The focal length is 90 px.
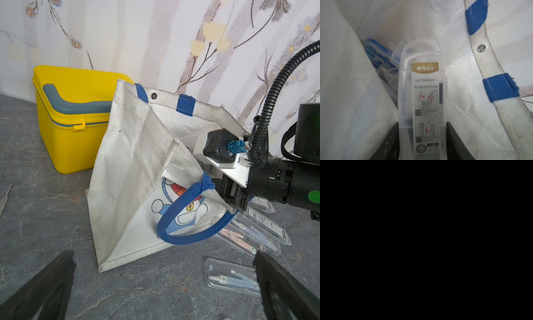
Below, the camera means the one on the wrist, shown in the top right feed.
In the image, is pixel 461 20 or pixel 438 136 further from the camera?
pixel 461 20

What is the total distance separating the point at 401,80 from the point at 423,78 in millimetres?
21

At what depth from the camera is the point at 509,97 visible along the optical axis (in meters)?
0.12

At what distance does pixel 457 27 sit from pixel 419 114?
11.5 cm

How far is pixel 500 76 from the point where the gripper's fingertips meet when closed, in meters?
0.12

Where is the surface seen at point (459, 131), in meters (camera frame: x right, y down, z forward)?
(0.049, 0.074, 0.143)

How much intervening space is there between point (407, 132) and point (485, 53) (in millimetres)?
135

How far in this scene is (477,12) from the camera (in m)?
0.12

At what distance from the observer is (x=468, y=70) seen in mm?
139

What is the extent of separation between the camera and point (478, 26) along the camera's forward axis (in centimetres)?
12.2

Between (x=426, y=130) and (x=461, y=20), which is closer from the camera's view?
(x=426, y=130)

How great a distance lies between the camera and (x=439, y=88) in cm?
8.0

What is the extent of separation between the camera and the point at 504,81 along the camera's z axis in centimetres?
12.4

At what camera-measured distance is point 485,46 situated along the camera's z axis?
128 mm

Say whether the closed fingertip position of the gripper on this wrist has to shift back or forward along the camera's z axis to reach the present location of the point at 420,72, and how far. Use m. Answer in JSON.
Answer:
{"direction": "back", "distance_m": 0.018}

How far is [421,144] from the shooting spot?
78 millimetres

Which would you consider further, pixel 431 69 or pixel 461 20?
pixel 461 20

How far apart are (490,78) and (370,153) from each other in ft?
0.51

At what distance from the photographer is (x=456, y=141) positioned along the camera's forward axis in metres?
0.07

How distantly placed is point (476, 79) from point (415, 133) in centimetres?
11.0

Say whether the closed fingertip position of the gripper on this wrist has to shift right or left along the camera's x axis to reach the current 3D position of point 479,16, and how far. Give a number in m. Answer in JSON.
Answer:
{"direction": "right", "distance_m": 0.073}

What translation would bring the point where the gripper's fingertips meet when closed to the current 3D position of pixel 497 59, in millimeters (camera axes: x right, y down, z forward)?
(101, -75, 31)

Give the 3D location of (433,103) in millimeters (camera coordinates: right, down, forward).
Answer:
(6, 19, 79)

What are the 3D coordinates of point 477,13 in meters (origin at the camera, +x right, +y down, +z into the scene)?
(0.065, -0.079, 0.117)
